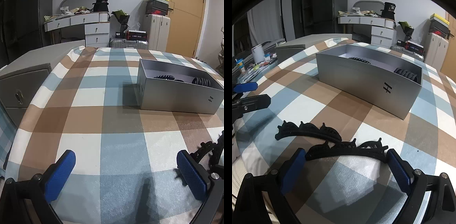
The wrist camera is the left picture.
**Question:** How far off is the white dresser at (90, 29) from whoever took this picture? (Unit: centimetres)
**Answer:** 133.5

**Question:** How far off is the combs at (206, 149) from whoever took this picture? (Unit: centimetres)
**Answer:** 12.6

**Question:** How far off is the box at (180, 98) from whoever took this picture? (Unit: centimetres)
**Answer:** 18.2

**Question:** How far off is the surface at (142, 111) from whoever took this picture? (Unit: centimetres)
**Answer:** 20.6

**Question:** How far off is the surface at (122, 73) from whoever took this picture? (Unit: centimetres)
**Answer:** 31.7

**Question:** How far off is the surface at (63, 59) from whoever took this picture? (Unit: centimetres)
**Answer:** 35.4

